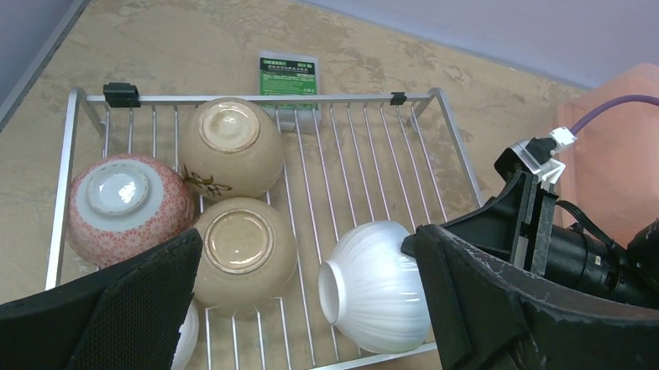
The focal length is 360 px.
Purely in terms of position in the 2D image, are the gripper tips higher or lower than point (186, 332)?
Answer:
The gripper tips are higher in the 2D image.
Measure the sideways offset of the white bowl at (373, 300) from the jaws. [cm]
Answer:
Roughly 3.9 centimetres right.
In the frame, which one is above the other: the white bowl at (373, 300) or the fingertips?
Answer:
The fingertips appear above the white bowl at (373, 300) in the frame.
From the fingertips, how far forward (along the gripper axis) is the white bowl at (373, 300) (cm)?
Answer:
3.5 centimetres.
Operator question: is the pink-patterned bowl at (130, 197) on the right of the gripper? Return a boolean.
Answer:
false
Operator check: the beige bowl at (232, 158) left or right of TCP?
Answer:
Left for the beige bowl at (232, 158).
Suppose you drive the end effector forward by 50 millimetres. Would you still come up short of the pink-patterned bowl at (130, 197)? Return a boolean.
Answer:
true
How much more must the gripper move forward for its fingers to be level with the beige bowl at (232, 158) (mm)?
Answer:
The beige bowl at (232, 158) is 159 millimetres ahead.
